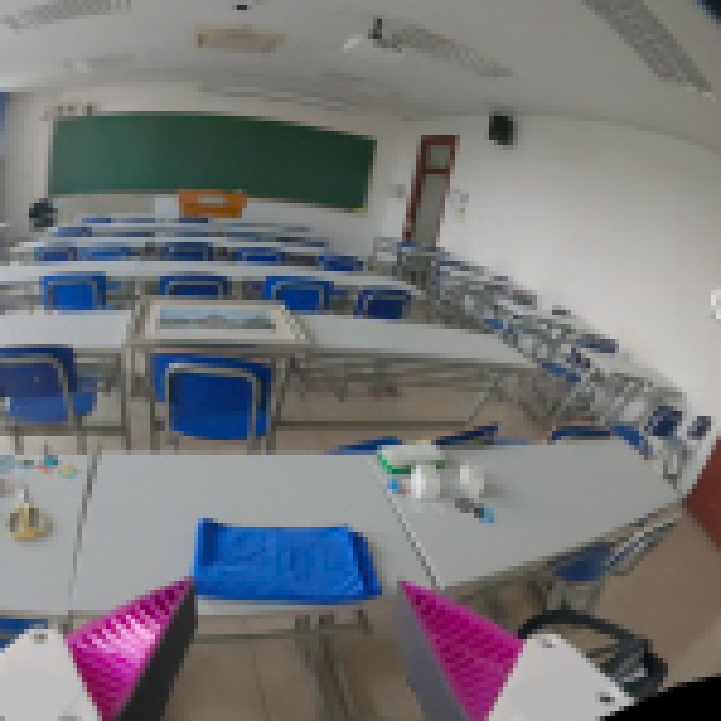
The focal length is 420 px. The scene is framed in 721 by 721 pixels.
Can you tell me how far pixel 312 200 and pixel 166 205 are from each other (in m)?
2.587

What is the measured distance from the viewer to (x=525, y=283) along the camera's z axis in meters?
4.909

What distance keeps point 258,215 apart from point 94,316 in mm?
6248

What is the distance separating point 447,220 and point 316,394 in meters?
4.659

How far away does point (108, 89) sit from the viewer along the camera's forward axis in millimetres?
4977

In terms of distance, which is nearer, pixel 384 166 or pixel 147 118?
pixel 147 118

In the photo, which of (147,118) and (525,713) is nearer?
(525,713)

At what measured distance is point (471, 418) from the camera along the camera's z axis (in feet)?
7.960

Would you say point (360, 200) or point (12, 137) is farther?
point (360, 200)

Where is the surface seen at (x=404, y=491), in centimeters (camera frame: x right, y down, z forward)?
(9.9, 27.8, 88.4)

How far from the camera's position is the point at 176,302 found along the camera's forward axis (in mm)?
1654

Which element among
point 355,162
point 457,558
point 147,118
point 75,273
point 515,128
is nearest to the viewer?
point 457,558

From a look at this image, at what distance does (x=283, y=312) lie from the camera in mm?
1773

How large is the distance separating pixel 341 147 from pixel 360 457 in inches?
294.51

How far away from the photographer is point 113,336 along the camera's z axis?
51.05 inches

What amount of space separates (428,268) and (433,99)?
264.8cm

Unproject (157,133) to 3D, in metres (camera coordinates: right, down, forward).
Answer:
(-3.141, -3.956, 5.703)

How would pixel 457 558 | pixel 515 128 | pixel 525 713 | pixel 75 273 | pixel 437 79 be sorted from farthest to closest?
pixel 515 128, pixel 437 79, pixel 75 273, pixel 457 558, pixel 525 713

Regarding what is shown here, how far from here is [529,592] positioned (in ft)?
5.329

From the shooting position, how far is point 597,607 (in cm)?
154.0

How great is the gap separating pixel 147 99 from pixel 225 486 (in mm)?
7327

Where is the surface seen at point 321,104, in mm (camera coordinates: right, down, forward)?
(-509, -4736, 6671)

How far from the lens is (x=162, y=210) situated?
6307mm
